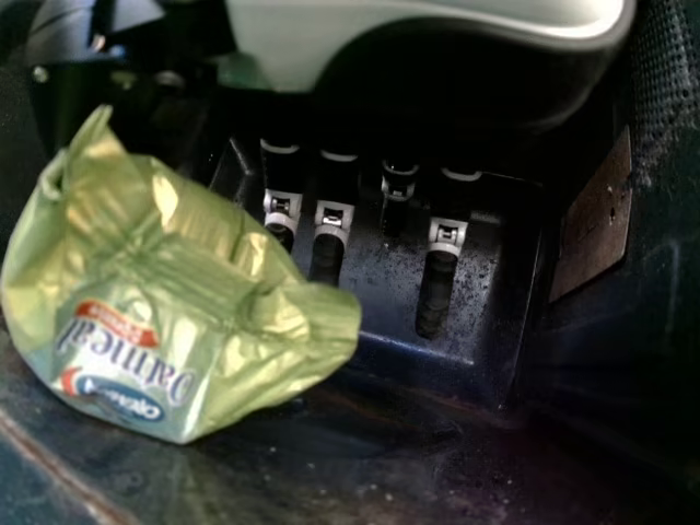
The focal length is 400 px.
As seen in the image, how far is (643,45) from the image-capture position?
4.45 inches

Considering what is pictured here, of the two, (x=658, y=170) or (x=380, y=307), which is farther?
(x=380, y=307)

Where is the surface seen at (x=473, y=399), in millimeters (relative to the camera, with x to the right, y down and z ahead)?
(74, 112, 254)

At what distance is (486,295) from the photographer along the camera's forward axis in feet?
0.955

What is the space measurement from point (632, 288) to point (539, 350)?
0.112 m

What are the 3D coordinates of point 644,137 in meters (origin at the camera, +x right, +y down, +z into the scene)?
(0.093, -0.033, 0.111)

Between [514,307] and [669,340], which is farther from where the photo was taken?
[514,307]

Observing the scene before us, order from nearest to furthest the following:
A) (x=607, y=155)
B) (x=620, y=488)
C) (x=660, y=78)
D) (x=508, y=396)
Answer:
(x=620, y=488)
(x=660, y=78)
(x=607, y=155)
(x=508, y=396)

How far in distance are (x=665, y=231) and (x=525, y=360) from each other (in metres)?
0.167

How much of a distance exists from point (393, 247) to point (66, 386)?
10.99 inches

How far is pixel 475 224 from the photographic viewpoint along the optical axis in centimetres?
31.3

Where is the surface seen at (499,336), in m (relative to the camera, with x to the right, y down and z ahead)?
(0.096, 0.072, 0.273)

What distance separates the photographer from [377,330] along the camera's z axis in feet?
1.001

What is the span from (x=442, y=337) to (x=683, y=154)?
230 mm

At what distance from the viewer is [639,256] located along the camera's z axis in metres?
0.105

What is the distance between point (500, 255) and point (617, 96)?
17.2cm

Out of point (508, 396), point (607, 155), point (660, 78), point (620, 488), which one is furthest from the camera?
point (508, 396)

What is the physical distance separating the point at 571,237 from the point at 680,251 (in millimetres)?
117

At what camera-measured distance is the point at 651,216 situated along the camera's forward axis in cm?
10.1

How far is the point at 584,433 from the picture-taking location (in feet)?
0.363

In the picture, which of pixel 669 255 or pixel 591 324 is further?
pixel 591 324

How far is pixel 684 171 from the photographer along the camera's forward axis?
0.271 feet

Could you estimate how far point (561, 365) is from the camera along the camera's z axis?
0.159 metres
